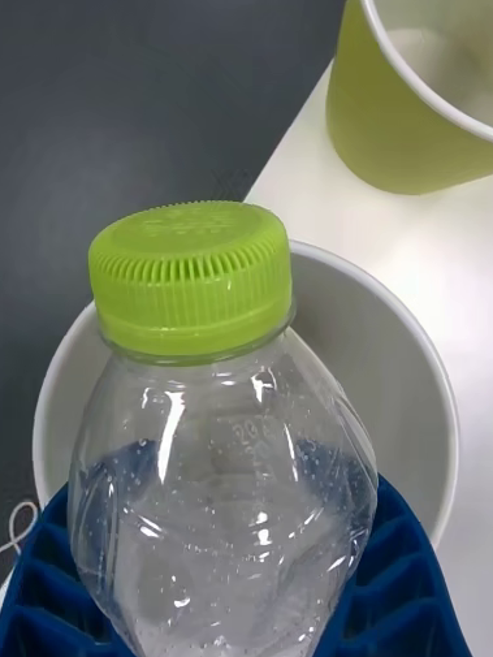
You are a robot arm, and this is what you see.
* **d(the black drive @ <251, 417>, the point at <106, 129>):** can't see any black drive
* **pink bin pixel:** no pink bin visible
